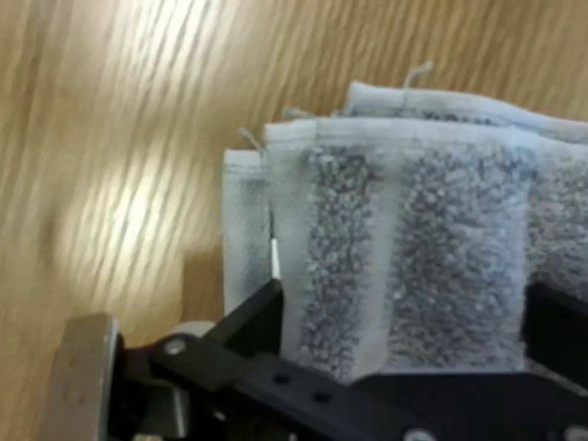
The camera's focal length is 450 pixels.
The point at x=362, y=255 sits 12.8 cm from the camera.
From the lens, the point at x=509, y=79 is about 13.9 cm away.
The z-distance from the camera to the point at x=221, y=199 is 14.8 cm.
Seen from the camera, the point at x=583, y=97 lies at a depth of 13.8 cm.
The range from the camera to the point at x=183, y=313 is 15.6 cm.
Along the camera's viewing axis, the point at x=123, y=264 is 15.3 cm out.
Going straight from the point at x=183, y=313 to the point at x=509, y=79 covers 13.2 cm.
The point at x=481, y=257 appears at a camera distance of 12.3 cm.
